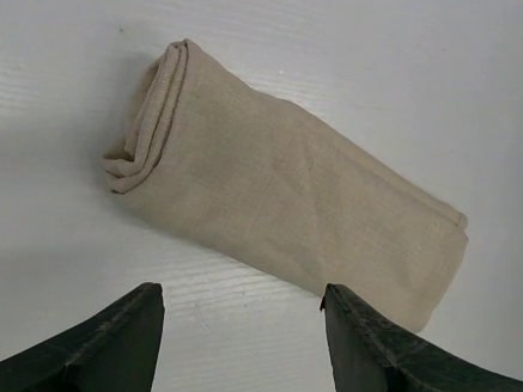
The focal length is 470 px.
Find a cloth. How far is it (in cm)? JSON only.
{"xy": [223, 163], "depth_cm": 24.5}
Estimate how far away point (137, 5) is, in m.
0.230
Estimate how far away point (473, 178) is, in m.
0.369
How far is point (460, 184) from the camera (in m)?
0.363
